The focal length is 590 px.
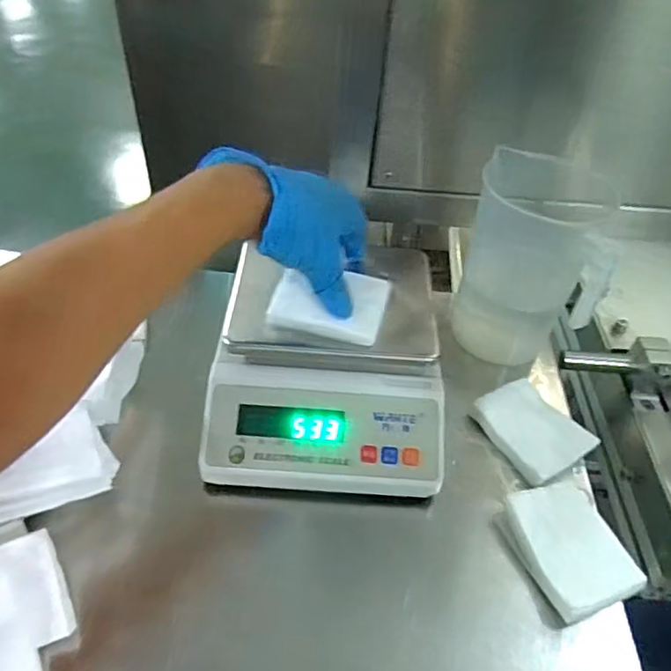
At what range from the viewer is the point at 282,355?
19.32 inches

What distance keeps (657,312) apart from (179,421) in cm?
53.8

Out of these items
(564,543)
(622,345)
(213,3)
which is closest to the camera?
(564,543)

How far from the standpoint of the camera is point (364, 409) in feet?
1.543

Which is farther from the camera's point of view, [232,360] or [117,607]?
[232,360]

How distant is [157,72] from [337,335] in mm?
1399

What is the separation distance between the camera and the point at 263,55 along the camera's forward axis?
5.282ft

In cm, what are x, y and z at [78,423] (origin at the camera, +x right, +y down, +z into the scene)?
(-18.1, 6.2, 41.6)

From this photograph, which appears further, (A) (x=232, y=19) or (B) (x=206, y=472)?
(A) (x=232, y=19)

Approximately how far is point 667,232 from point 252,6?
45.65 inches

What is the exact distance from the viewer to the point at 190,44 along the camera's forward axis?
1.566 metres

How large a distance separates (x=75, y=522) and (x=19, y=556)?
72 millimetres

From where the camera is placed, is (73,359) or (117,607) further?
(117,607)

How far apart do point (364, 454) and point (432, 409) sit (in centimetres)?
6.6

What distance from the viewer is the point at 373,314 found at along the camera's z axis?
490 mm

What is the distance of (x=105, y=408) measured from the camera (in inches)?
18.80

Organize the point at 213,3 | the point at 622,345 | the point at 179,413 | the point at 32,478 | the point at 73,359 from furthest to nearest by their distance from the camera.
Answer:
the point at 213,3 → the point at 622,345 → the point at 179,413 → the point at 32,478 → the point at 73,359

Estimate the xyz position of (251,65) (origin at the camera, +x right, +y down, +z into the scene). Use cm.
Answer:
(-23.1, -74.2, 162.4)

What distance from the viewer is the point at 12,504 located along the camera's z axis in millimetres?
374

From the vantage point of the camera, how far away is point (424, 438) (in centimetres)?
46.4

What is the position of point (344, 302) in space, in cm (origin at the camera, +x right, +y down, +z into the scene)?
(0.7, -2.7, 47.8)

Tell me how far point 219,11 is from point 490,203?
134.3cm

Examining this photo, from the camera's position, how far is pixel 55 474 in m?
0.395
